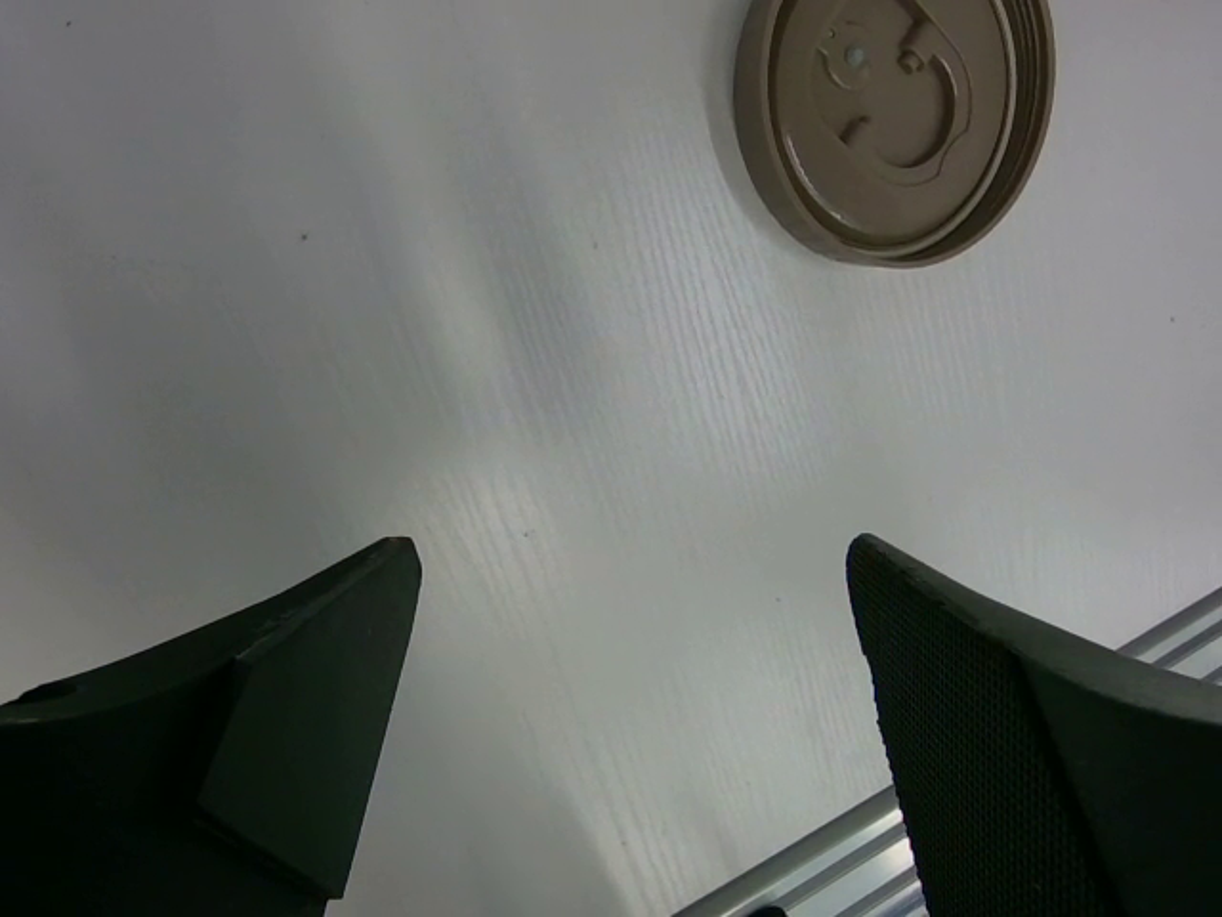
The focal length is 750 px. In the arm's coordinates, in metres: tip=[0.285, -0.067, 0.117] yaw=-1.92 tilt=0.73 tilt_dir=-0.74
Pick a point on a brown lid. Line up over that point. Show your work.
Brown lid: pixel (892, 115)
Going straight down, the gripper lands at: (527, 459)
Gap right in the image ≈ 0.129 m
Gap up in the image ≈ 0.112 m
Image right, in the arm's axes = (cos(yaw), sin(yaw)) = (cos(-1.92), sin(-1.92)) = (-0.342, -0.940)
Image up, in the arm's axes = (-sin(yaw), cos(yaw)) = (0.940, -0.342)
Move = gap right · image right + gap up · image up = 0.129 · (-0.342, -0.940) + 0.112 · (0.940, -0.342) = (0.061, -0.160) m
Target = tip + move = (0.285, -0.067) + (0.061, -0.160) = (0.346, -0.227) m
Distance to move = √(0.061² + (-0.160)²) = 0.171 m
Lined up already (within 0.02 m)? 0.171 ≥ 0.02, so no
